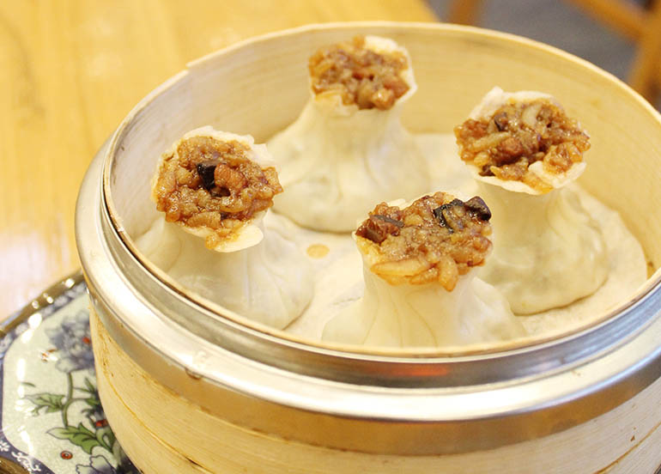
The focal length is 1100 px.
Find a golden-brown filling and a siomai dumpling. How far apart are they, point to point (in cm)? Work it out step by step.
Golden-brown filling: pixel (523, 142), depth ≈ 31.2 cm
Siomai dumpling: pixel (533, 199), depth ≈ 31.9 cm
Offset in the image plane ≈ 1.7 cm
Depth offset = 31.9 − 31.2 = 0.7 cm
Total distance = √(offset in the image plane² + depth offset²) = √(1.7² + 0.7²) = 1.8 cm
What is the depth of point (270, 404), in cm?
23.9
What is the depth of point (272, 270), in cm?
32.3
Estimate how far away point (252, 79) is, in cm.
36.7
